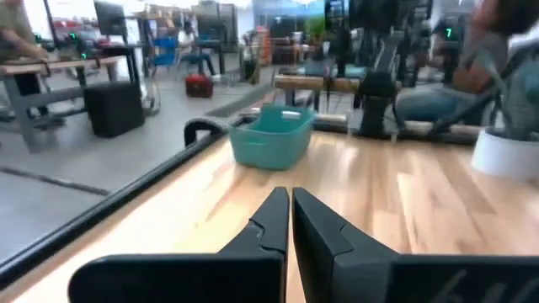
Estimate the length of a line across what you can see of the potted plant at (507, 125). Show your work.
True size ≈ 18.0 cm
Opposite edges: (504, 176), (511, 76)
Size in pixels = √((511 − 504)² + (176 − 76)²) = 100 px
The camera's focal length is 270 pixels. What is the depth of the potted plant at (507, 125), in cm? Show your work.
Distance = focal length × true size / size in pixels = 270 × 18.0 / 100 = 48.6 cm
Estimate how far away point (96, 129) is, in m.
3.04
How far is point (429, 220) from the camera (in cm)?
38.1
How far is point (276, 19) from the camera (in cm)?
493.9
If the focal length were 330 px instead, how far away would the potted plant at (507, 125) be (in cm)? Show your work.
Distance = focal length × true size / size in pixels = 330 × 18.0 / 100 = 59.4 cm
